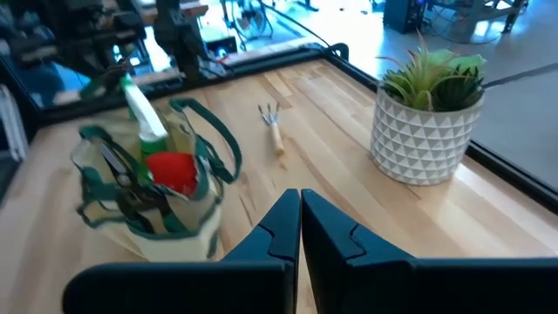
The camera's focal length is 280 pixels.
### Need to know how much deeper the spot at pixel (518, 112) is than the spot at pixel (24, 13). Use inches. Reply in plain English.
by 61.5 inches

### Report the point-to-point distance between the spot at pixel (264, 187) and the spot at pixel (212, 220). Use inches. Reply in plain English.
Around 6.1 inches, point to point.

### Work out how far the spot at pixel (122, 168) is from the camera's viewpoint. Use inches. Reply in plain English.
Its depth is about 9.5 inches.

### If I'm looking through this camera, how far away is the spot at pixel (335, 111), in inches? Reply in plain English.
It's about 23.0 inches away.

